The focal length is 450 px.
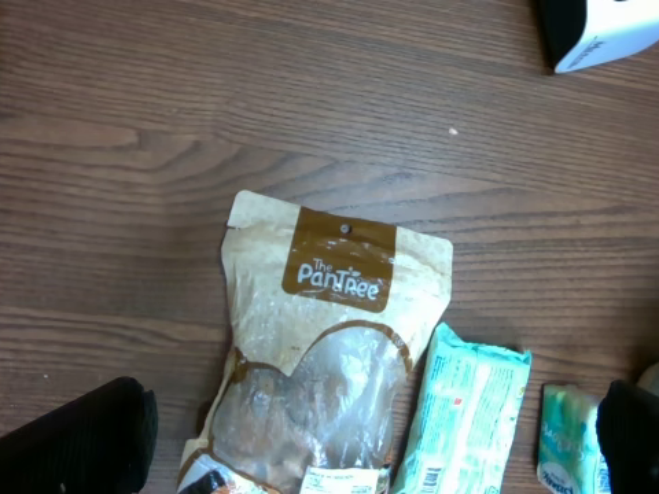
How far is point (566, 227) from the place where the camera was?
1.091 ft

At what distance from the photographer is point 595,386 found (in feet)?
1.101

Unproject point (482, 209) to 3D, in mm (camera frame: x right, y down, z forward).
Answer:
(115, -28, 326)

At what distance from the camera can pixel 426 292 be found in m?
0.300

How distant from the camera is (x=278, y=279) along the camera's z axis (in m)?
0.282

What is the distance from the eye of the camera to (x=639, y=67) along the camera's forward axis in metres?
0.339

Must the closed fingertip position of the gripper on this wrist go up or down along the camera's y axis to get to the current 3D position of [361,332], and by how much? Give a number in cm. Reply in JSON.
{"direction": "down", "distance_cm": 2.2}

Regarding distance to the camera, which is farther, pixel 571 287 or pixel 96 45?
pixel 571 287

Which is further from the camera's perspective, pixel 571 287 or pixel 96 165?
pixel 571 287

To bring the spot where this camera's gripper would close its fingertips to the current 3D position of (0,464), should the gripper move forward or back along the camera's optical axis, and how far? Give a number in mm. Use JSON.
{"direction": "back", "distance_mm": 31}

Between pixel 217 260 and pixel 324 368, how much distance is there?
103 mm

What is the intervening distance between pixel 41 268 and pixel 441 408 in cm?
27.7

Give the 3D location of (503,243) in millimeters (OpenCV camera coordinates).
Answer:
(131, -3, 328)

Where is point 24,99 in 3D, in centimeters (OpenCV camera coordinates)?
(-19.4, -9.4, 29.8)

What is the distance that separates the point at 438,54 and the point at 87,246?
27.8cm

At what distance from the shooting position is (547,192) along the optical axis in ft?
1.086

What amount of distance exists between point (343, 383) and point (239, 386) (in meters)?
0.065

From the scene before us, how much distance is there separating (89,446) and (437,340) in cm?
25.2

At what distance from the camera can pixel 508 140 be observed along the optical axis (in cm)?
32.8

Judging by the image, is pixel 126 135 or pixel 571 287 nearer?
pixel 126 135

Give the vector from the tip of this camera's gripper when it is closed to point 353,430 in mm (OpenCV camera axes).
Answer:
(10, 84, 191)

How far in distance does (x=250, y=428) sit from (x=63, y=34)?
0.918ft

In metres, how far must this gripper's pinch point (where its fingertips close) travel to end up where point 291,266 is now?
0.195

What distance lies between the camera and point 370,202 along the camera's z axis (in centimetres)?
31.8

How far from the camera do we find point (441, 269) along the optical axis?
0.310 metres
